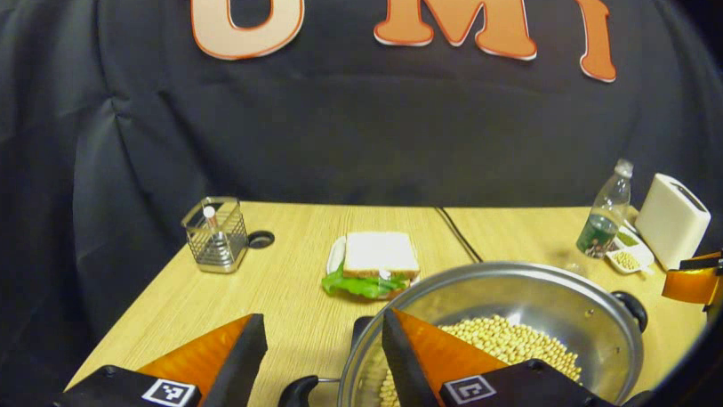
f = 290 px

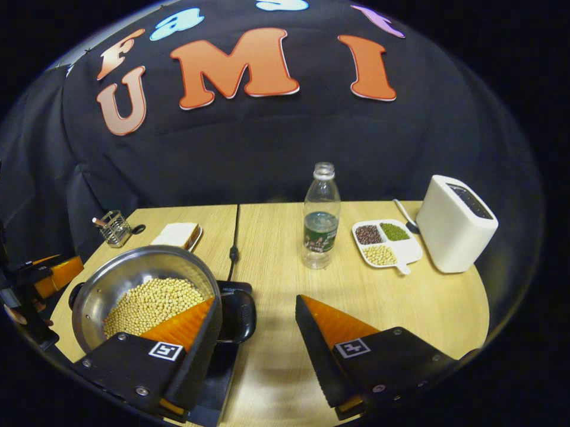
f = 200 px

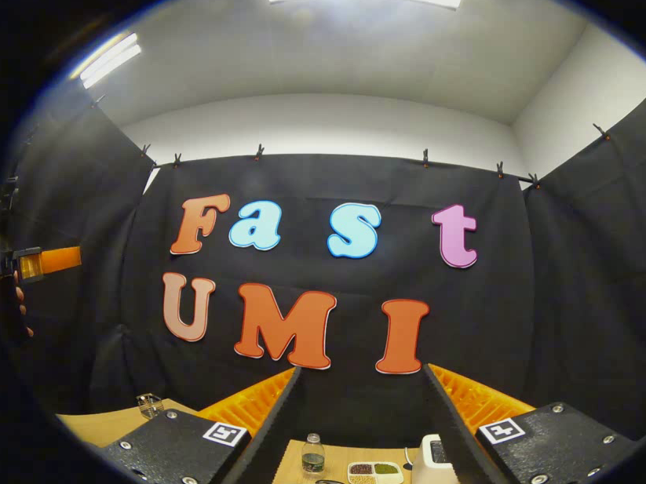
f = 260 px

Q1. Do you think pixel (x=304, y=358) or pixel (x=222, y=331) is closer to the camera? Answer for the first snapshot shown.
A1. Pixel (x=222, y=331).

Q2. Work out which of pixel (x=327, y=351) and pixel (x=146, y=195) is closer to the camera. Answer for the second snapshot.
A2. Pixel (x=327, y=351).

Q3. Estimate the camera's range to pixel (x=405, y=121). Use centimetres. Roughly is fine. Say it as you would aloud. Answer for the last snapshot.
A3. One hundred seventy-one centimetres.

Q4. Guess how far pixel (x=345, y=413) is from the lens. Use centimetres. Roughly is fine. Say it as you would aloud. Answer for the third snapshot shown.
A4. Sixty-six centimetres.

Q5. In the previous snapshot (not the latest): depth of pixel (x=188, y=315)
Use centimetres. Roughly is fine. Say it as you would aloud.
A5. Nine centimetres.

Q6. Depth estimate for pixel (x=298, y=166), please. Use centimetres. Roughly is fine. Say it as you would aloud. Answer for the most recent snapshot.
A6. Ninety-four centimetres.

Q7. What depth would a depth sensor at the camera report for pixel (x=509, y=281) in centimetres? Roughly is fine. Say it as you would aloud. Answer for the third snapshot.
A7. Sixty-nine centimetres.

